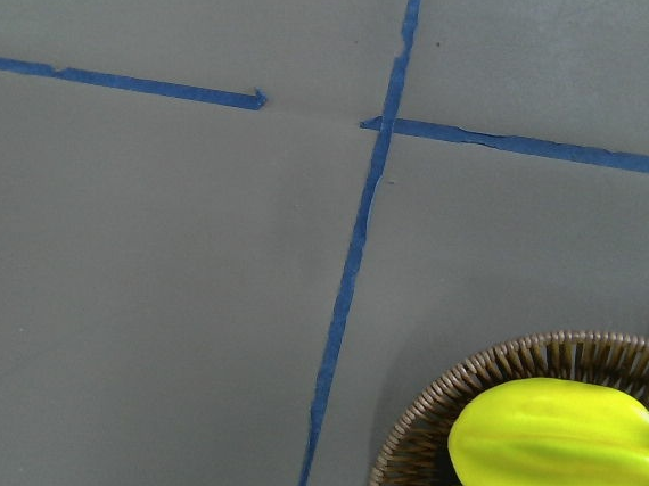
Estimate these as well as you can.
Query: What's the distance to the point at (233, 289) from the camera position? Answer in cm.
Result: 35.9cm
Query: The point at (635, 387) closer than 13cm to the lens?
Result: Nope
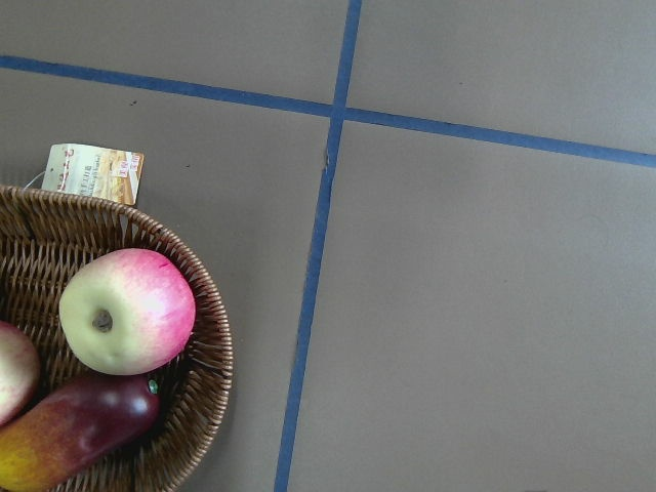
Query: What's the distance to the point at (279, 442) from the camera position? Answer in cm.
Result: 36.7cm
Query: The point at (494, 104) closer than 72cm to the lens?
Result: Yep
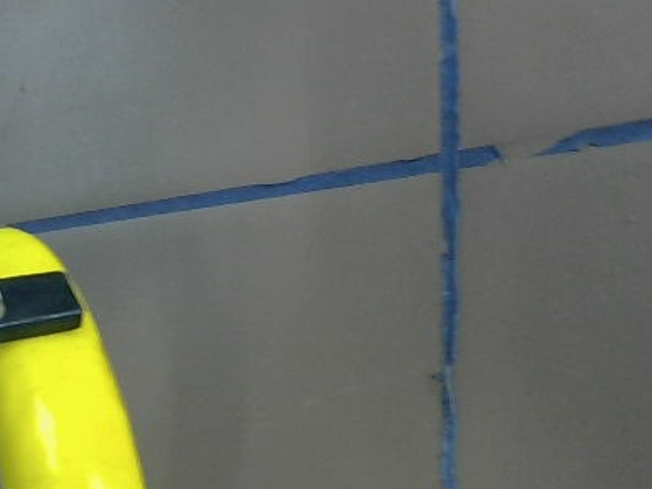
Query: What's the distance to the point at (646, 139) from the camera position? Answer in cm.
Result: 35.8cm
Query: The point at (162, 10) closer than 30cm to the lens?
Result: Nope
